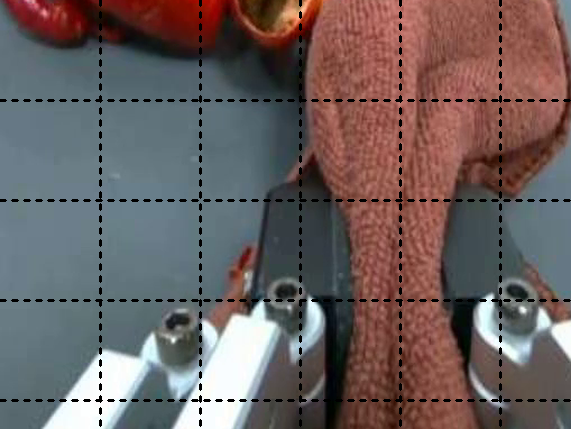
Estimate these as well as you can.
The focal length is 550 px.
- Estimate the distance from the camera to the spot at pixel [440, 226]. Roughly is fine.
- 4 inches.
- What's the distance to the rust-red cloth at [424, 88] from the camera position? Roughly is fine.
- 5 inches.
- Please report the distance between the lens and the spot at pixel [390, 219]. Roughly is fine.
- 4 inches.
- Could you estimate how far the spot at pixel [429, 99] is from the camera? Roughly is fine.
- 5 inches.
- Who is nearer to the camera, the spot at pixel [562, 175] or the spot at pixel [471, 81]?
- The spot at pixel [471, 81].
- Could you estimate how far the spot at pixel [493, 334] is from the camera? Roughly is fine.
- 3 inches.
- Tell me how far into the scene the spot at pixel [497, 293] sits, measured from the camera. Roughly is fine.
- 4 inches.
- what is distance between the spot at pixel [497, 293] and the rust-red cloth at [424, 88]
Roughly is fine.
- 2 inches.
